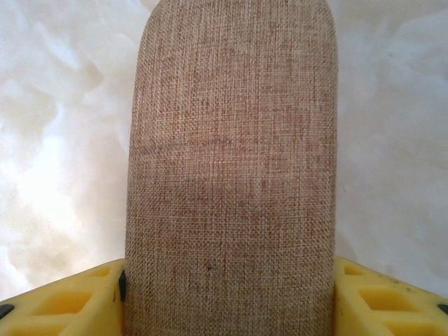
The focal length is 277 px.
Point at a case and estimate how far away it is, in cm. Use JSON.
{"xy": [231, 169], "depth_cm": 7.1}
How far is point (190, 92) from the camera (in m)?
0.073
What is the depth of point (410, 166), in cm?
9.9
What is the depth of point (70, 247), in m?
0.119
